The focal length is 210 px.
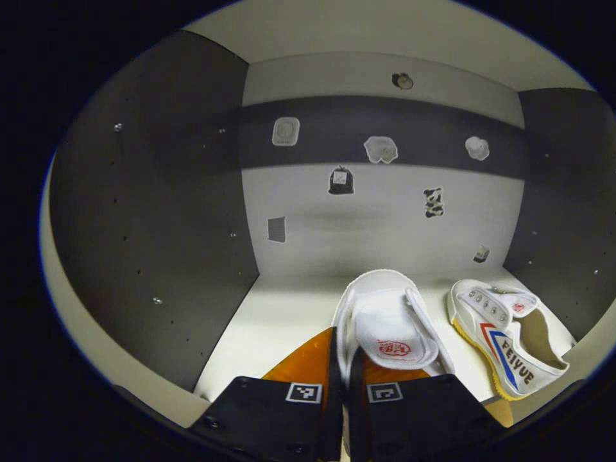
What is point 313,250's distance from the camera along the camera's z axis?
0.342m

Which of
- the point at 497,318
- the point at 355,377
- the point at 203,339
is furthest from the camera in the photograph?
the point at 203,339

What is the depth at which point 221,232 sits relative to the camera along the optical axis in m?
0.264

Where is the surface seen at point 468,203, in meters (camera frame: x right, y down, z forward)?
(0.259, -0.053, 0.259)

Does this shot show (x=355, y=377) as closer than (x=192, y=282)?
Yes

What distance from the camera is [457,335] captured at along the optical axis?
6.67 inches

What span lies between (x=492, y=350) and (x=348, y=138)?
13.30 inches

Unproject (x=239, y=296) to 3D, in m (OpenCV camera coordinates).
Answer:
(-0.111, 0.114, 0.295)

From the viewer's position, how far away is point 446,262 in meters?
0.317

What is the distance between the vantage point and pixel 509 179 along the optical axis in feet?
0.717

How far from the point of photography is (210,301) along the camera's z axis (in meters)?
0.221

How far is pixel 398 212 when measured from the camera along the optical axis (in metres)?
0.289

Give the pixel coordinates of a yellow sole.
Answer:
(498, 376)

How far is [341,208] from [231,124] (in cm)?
22.1

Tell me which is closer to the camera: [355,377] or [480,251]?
[355,377]

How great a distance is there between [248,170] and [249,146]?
4.1 cm

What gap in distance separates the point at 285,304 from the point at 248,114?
322 millimetres

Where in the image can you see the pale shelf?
[268, 321]

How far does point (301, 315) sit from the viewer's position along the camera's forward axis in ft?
0.855
